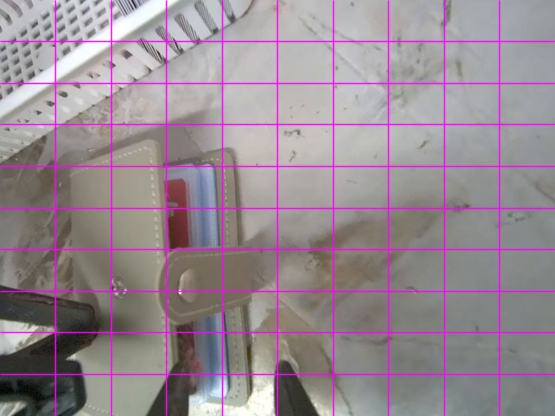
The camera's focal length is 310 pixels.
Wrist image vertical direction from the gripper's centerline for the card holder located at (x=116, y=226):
up
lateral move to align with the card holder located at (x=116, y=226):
left by 4.8 cm
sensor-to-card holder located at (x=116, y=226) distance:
12.6 cm
